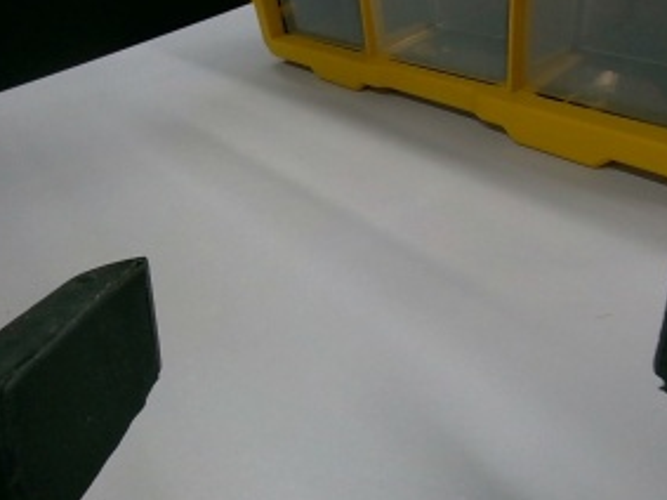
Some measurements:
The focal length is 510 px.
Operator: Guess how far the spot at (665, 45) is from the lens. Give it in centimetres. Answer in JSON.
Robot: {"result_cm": 21}
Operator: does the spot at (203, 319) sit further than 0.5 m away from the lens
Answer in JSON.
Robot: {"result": false}
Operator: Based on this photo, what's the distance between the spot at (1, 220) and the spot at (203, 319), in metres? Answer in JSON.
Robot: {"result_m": 0.19}
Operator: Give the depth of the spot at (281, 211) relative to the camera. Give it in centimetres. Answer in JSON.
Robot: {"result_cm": 28}
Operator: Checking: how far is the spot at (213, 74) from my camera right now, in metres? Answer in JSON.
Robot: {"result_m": 0.47}
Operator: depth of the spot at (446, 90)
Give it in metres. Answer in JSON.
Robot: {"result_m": 0.31}
